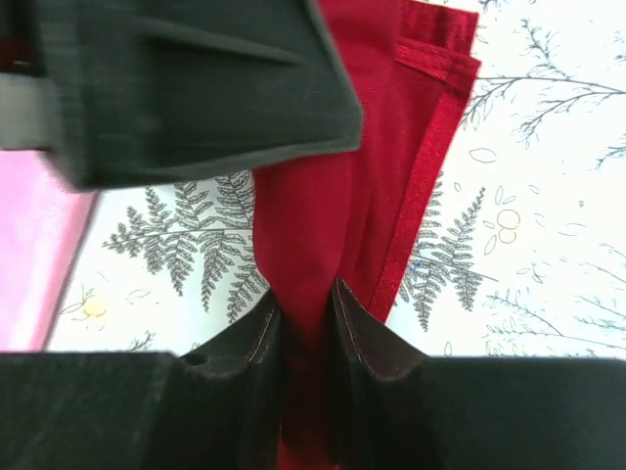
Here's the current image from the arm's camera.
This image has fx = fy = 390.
Looking at pixel 168,412 and pixel 513,110, the one further back is pixel 513,110.
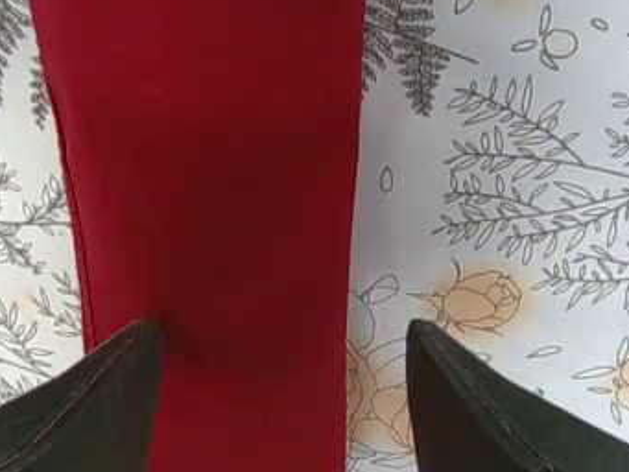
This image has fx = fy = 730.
Looking at pixel 572,47 and pixel 489,336, the one further back is pixel 489,336.
